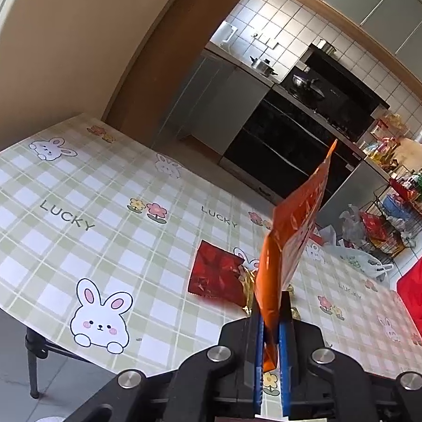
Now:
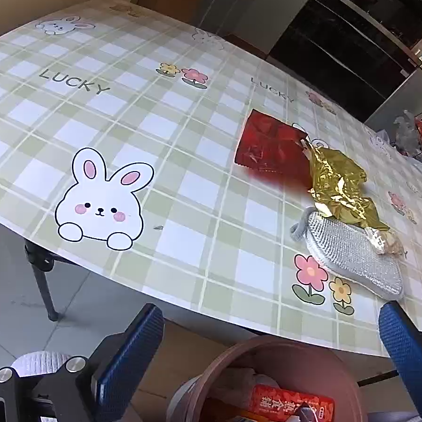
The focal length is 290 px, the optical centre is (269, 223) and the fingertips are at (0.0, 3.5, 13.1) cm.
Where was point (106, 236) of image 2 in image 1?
[106, 344]
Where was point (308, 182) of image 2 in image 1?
[242, 302]
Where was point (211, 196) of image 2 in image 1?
[172, 316]
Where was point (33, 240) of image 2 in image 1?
[57, 343]
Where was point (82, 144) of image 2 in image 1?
[80, 276]
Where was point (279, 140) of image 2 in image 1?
[220, 270]
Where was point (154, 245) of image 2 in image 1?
[137, 351]
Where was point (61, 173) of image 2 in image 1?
[70, 297]
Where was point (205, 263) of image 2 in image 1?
[170, 363]
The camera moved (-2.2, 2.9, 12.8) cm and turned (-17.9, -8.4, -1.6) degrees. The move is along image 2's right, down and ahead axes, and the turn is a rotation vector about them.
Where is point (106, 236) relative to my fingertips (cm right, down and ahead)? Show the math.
Match in image 1: (106, 344)
Lens distortion: too large to triangulate
Depth by eye ≈ 18.7 cm
Right of the camera ≈ -11.8 cm
Down from the camera ≈ 1.0 cm
From the fingertips = (right, down, depth) - fingertips = (-11.8, 1.0, 18.7) - (0.0, 3.5, 13.1) = (-11.8, -2.5, 5.6) cm
Between the fingers? no
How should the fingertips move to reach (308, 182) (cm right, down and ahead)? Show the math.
Match in image 1: (242, 302)
Lens distortion: too large to triangulate
Depth by eye ≈ 32.7 cm
Right of the camera = (x - centre x) × depth / focal length = (308 - 269) × 32.7 / 290 = 4.4 cm
Down from the camera = (y - centre y) × depth / focal length = (182 - 223) × 32.7 / 290 = -4.6 cm
From the fingertips = (right, down, depth) - fingertips = (4.4, -4.6, 32.7) - (0.0, 3.5, 13.1) = (4.4, -8.1, 19.6) cm
Between the fingers? no
